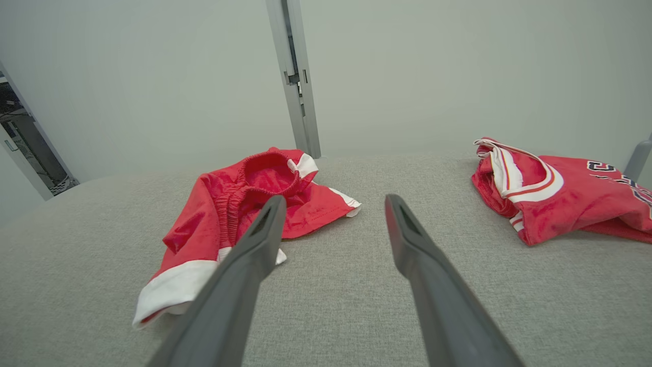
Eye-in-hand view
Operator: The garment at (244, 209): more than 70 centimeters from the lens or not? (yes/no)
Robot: No.
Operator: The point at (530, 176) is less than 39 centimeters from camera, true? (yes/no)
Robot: Yes.
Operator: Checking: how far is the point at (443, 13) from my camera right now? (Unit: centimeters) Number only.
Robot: 57.6
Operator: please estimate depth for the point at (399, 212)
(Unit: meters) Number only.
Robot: 0.094
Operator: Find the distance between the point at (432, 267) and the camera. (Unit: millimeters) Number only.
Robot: 72
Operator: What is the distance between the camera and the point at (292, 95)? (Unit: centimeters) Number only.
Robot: 72.0
